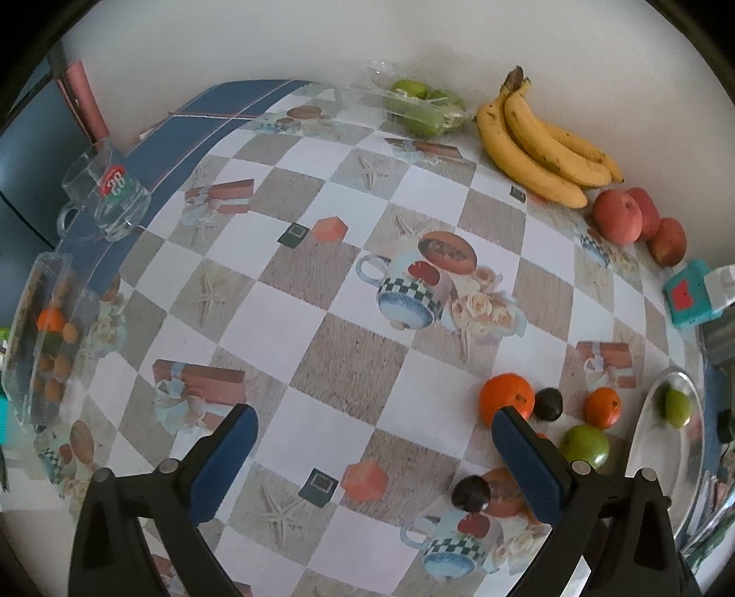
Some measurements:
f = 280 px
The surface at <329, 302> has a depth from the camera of 22 cm.
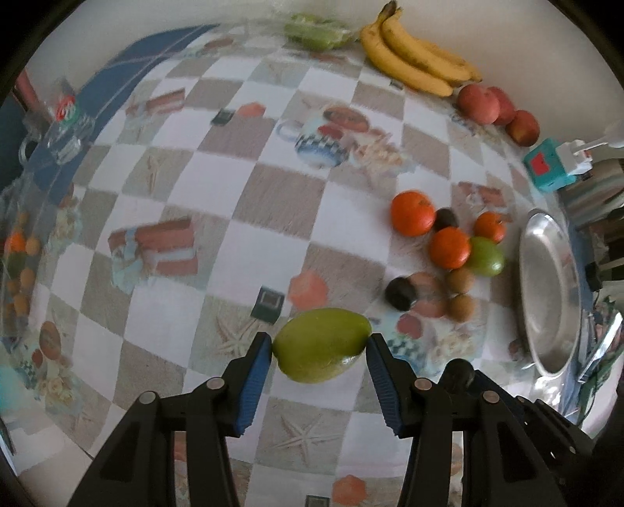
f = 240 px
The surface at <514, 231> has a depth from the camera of 24 cm.
